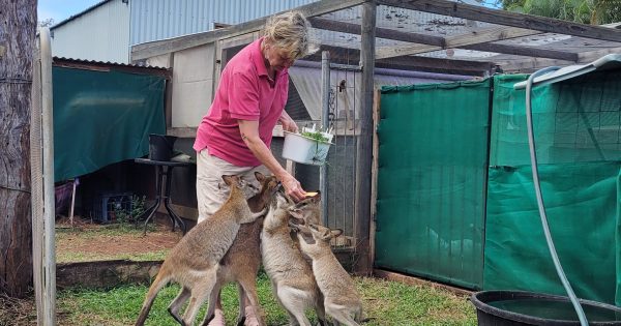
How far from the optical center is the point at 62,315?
16.4 ft

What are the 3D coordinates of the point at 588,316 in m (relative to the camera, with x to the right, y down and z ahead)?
(1.66, 0.91, 3.90)

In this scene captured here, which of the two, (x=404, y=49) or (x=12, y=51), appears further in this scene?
(x=404, y=49)

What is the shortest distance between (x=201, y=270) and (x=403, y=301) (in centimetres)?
226

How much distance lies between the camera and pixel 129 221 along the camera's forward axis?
1002 cm

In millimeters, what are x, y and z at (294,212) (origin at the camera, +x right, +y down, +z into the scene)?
(-112, 348, 4578)

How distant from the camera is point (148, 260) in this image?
6113 mm

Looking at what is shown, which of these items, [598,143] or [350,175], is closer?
[598,143]

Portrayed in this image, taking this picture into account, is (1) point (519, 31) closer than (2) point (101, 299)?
No

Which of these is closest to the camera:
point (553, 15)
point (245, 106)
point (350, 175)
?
point (245, 106)

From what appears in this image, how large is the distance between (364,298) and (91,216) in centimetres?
589

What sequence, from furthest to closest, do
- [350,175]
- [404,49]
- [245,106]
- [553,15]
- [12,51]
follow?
1. [553,15]
2. [404,49]
3. [350,175]
4. [12,51]
5. [245,106]

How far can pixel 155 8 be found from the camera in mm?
16516

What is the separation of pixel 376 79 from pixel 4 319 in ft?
18.2

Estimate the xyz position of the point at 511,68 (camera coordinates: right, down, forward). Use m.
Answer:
(3.27, -1.53, 10.62)

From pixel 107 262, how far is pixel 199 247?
201 cm

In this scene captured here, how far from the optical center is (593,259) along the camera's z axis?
4.91 meters

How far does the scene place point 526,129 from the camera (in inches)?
210

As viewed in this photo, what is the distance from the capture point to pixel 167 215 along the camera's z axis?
9.98 m

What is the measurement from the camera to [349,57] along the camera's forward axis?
25.3 ft

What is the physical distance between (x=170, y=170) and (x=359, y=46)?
3203 millimetres

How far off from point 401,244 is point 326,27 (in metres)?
2.48

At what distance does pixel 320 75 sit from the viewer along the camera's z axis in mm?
7547
